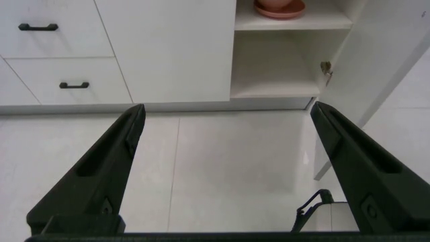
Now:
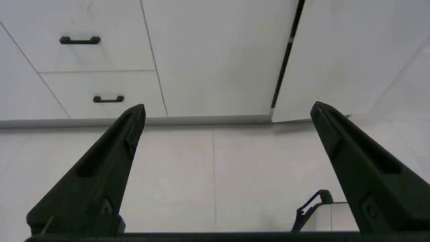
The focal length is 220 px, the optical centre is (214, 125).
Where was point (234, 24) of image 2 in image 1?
[180, 11]
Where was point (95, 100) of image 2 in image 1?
[61, 86]
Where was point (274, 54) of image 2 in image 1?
[224, 41]
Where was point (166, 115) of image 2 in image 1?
[131, 101]
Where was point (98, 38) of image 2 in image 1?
[55, 25]
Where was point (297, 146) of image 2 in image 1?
[259, 133]
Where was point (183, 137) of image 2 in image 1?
[149, 124]
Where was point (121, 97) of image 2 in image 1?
[86, 84]
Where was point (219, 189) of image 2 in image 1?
[177, 172]
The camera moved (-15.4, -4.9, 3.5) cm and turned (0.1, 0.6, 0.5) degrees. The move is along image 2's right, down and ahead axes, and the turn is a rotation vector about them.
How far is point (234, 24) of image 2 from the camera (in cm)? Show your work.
Match in image 1: (180, 11)
Lens distortion: small
Without the rotation = (180, 11) rotated by (-0.1, -0.6, -0.5) degrees = (177, 12)
Disparity in x = 177 - 234 = -57 px
Pixels from centre = 177 - 214 = -37 px
Depth = (focal length × move right - pixels from centre × move ahead) / disparity = (220 × (-15.4) - (-37) × 3.5) / (-57) = (-3388 - (-129.5)) / (-57) = -3258.5 / (-57) = 57.2 cm
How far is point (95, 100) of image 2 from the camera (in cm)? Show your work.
Match in image 1: (61, 86)
Lens distortion: small
Without the rotation = (61, 86) rotated by (-0.1, -0.6, -0.5) degrees = (57, 87)
Disparity in x = 57 - 95 = -38 px
Pixels from centre = 57 - 214 = -157 px
Depth = (focal length × move right - pixels from centre × move ahead) / disparity = (220 × (-15.4) - (-157) × 3.5) / (-38) = (-3388 - (-549.5)) / (-38) = -2838.5 / (-38) = 74.7 cm
